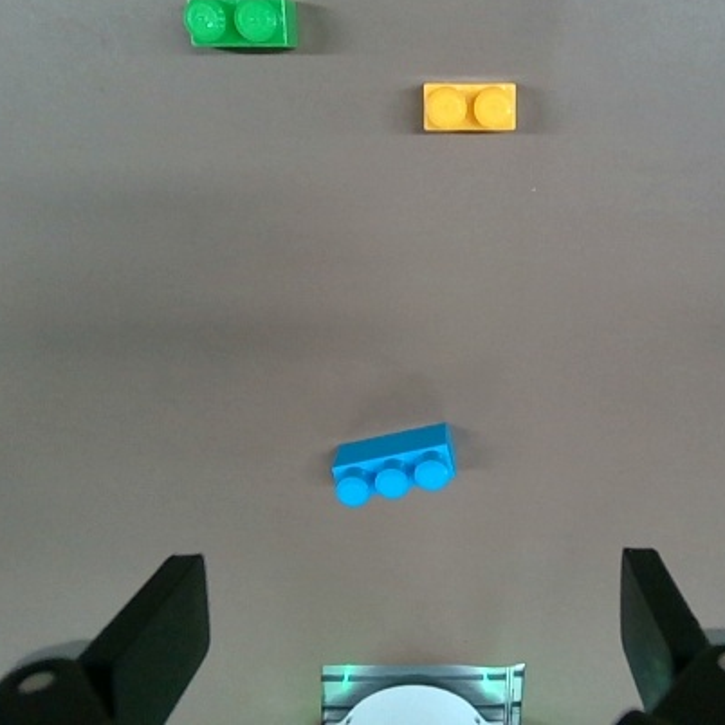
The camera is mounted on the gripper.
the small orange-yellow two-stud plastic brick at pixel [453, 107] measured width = 3 cm
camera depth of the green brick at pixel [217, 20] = 44 cm
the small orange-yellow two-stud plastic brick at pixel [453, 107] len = 6 cm
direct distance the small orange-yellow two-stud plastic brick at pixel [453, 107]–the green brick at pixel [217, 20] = 16 cm
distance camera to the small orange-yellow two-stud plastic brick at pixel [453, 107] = 47 cm
